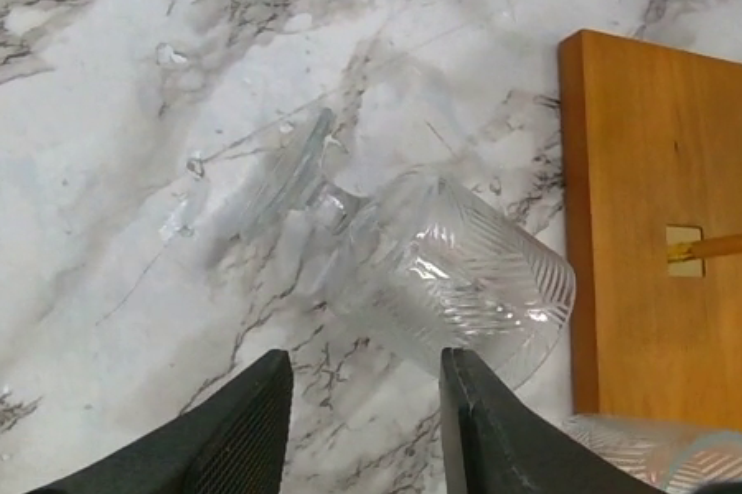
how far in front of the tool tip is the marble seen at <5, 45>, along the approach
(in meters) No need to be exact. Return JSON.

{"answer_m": 0.15}

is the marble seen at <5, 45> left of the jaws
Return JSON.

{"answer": true}

